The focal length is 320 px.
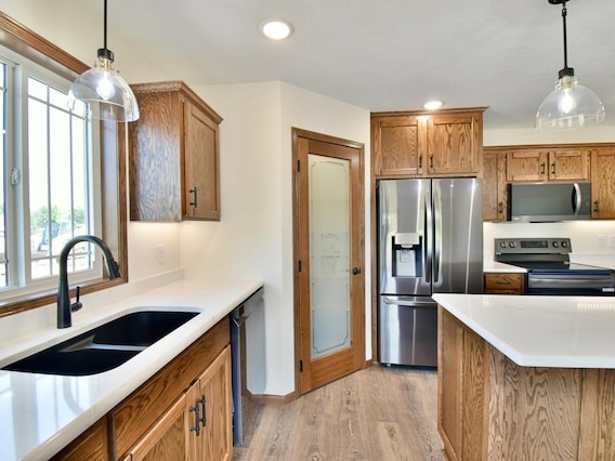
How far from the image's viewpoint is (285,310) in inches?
93.6

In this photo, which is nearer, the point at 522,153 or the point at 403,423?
the point at 403,423

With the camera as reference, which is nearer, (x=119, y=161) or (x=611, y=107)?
(x=119, y=161)

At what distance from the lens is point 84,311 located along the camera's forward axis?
1.42 metres

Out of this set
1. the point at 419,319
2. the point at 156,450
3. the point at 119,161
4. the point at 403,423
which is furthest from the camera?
the point at 419,319

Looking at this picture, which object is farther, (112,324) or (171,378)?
(112,324)

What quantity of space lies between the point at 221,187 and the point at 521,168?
2.96 m

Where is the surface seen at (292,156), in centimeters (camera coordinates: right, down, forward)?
(-12, -56, 240)

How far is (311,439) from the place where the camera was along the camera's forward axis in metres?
1.96

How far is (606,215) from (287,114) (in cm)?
334

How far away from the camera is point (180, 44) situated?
185 cm

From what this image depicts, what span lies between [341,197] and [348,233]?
1.02 feet

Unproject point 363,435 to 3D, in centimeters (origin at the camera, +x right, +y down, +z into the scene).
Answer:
(34, 128, 200)

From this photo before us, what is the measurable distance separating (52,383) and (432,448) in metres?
1.99

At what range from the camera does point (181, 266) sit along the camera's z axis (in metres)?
2.39

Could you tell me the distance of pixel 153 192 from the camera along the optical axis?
1.76 meters

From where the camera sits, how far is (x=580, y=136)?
3551mm

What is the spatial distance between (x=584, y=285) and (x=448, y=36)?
8.23 feet

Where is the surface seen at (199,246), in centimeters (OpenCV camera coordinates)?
(-83, 12, 241)

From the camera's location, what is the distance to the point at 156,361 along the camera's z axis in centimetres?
91

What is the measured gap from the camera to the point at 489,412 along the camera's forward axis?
1.24 meters

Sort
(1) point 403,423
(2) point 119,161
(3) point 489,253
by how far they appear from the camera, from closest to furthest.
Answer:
(2) point 119,161 → (1) point 403,423 → (3) point 489,253

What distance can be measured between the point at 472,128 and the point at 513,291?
151cm
